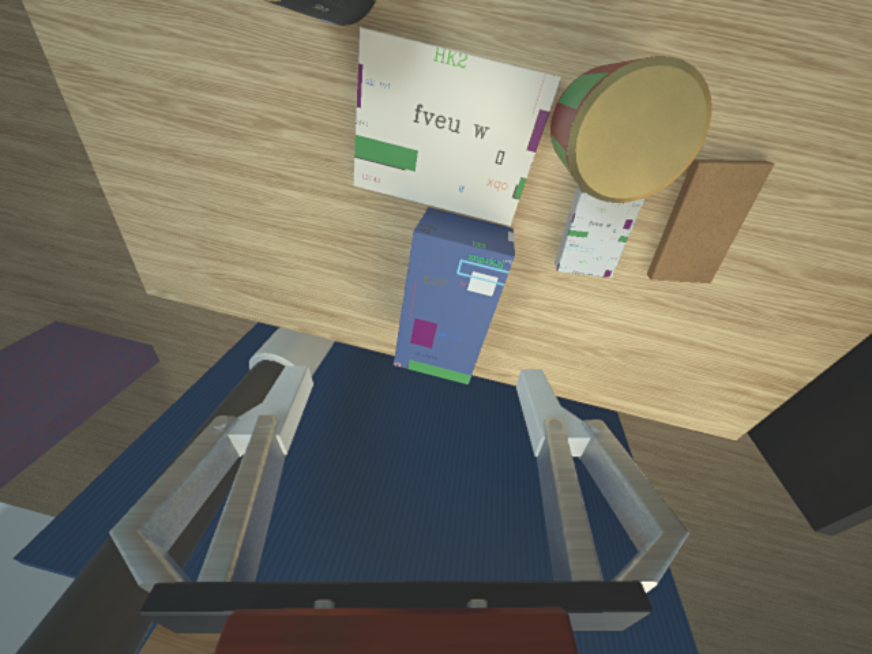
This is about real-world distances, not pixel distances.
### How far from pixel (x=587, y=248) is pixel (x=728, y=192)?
approx. 0.114 metres

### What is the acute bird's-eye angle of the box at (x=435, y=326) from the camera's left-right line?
approx. 79 deg

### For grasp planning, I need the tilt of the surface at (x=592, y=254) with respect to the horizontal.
approx. 0 deg

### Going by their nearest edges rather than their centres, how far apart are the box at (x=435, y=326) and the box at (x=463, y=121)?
approx. 0.007 metres

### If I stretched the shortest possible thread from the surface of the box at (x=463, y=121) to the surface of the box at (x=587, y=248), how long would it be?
approx. 0.049 metres

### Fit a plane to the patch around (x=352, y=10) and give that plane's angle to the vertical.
approx. 0 deg

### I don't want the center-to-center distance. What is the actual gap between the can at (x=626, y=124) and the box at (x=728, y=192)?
approx. 0.051 metres

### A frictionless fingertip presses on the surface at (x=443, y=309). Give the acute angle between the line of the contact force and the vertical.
approx. 0 deg

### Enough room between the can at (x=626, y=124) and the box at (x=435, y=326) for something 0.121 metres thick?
no

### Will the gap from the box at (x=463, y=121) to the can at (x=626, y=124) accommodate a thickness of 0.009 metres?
no

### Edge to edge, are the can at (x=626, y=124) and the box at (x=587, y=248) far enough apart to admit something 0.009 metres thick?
yes

